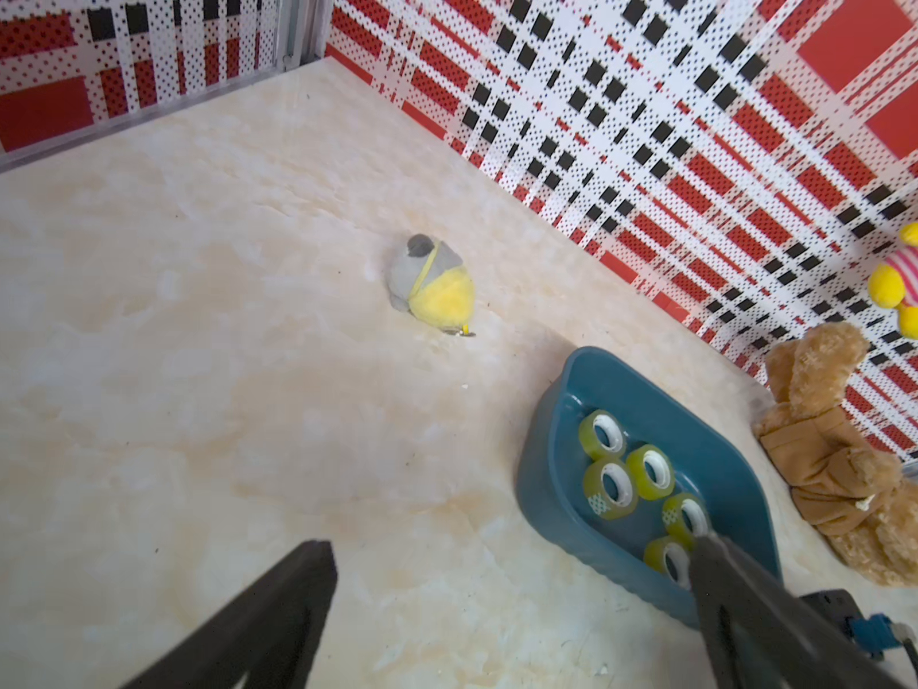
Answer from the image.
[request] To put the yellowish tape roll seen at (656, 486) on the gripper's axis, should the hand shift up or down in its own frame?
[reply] Go down.
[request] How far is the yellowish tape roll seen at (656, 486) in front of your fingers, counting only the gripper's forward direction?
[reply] The yellowish tape roll seen at (656, 486): 0.212 m.
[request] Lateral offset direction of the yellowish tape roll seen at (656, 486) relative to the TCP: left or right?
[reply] Looks like right.
